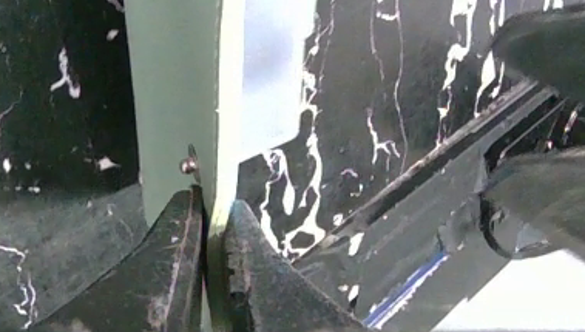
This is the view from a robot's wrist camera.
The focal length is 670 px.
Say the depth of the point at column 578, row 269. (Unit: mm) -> The depth of the point at column 578, row 269 is 662 millimeters.
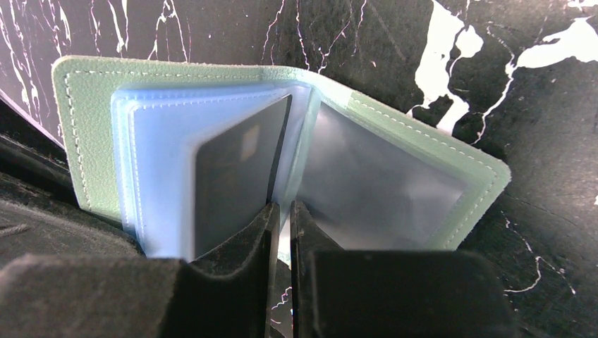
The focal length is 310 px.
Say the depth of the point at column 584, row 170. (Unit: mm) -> The depth of the point at column 584, row 170 is 86 millimeters.
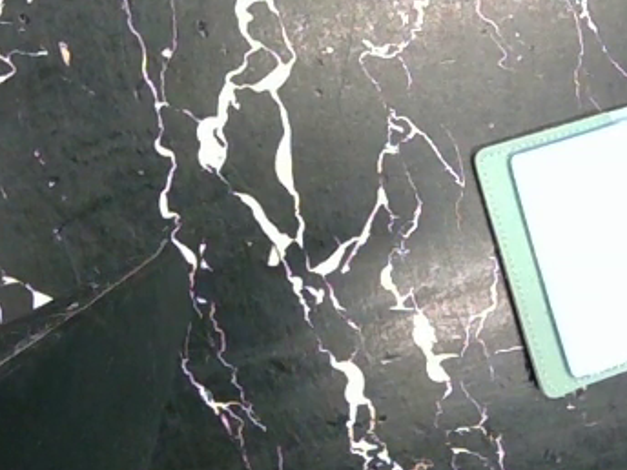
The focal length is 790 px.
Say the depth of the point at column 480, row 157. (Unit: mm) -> The depth of the point at column 480, row 157 is 307 millimeters.
